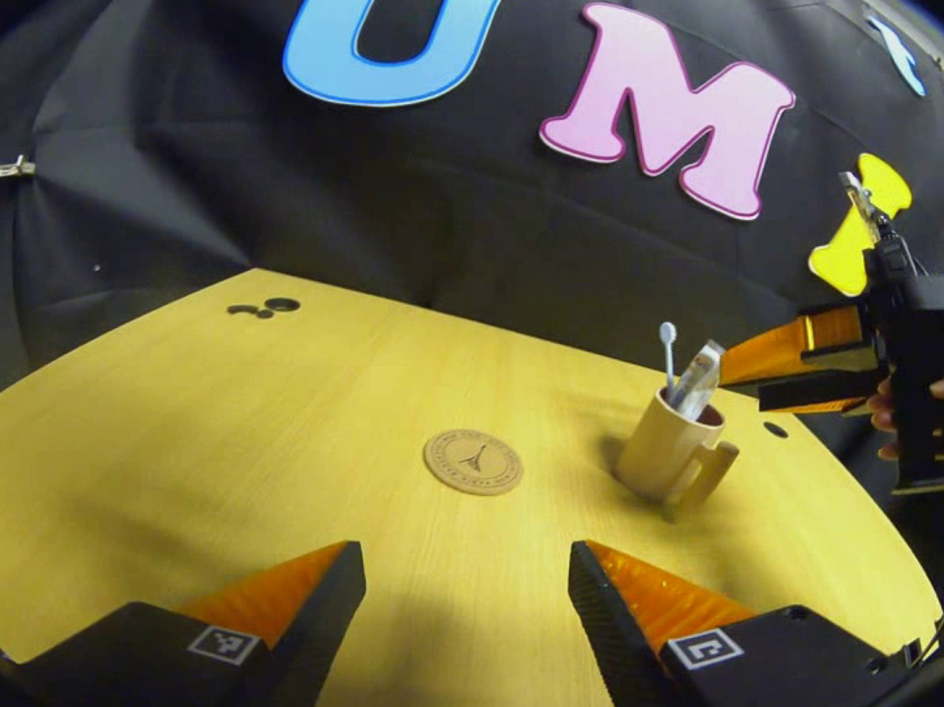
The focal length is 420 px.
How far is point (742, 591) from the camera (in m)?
0.241
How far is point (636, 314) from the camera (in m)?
0.617
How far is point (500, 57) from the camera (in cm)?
41.2
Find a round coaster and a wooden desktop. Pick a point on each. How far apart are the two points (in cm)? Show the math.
Round coaster: pixel (474, 461), depth ≈ 34.7 cm
Wooden desktop: pixel (162, 460), depth ≈ 23.9 cm
Difference across the image ≈ 23.2 cm
Depth difference = 34.7 - 23.9 = 10.8 cm
Straight-line distance = √(difference across the image² + depth difference²) = √(23.2² + 10.8²) = 25.6 cm
